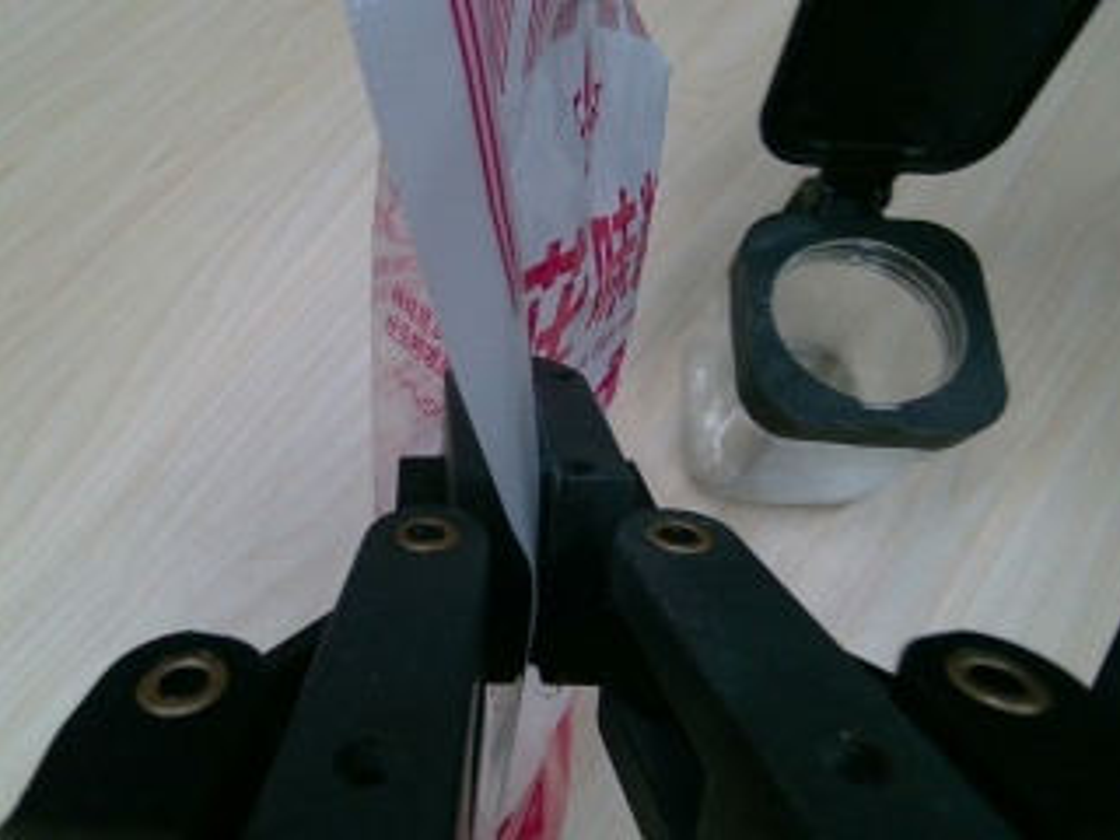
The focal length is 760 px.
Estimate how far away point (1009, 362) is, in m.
0.309
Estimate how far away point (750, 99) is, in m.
0.366
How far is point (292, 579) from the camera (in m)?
0.280
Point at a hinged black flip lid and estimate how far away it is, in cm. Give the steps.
Location: (908, 78)
Edge pixels: (775, 87), (1041, 87)
Apparent span = 1041 - 775 = 266 px
Physical span: about 7.3 cm
Depth = focal length * physical span / apparent span = 760 * 7.3 / 266 = 20.9 cm
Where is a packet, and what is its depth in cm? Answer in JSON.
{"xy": [467, 201], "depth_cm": 6.9}
